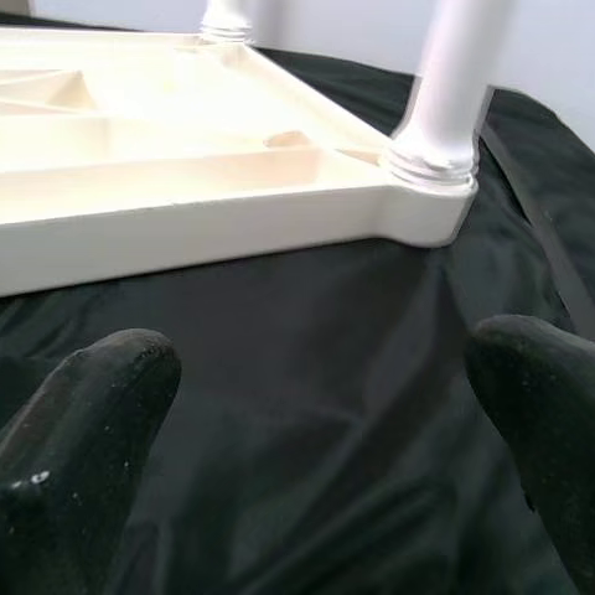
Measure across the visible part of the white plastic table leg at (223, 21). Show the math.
True size: about 4.6 cm
Opposite edges: (202, 21), (249, 21)
Size in pixels = 249 - 202 = 47 px
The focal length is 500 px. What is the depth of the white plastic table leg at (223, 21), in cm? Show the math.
Depth = focal length * true size / size in pixels = 500 * 4.6 / 47 = 48.9 cm
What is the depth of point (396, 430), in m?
0.175
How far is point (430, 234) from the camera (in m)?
0.276
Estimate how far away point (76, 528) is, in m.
0.062
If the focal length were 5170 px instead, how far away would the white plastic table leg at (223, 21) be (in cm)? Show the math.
Depth = focal length * true size / size in pixels = 5170 * 4.6 / 47 = 506.0 cm
